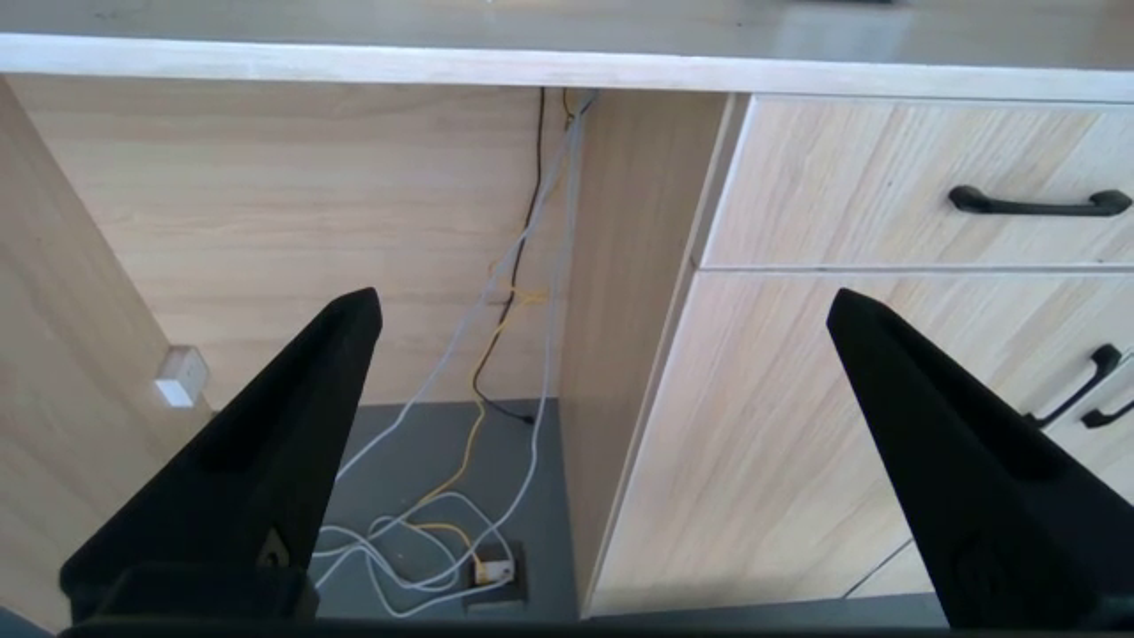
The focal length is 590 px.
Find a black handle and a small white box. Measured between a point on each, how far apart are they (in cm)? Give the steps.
Black handle: at (1101, 206), depth ≈ 40.3 cm
Small white box: at (183, 374), depth ≈ 104.9 cm
Difference across the image ≈ 107.7 cm
Depth difference = 104.9 - 40.3 = 64.6 cm
Distance = sqrt(difference across the image^2 + depth difference^2) = sqrt(107.7^2 + 64.6^2) = 125.6 cm
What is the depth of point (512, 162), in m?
0.88
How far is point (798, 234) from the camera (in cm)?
40.0
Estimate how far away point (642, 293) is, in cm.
53.4
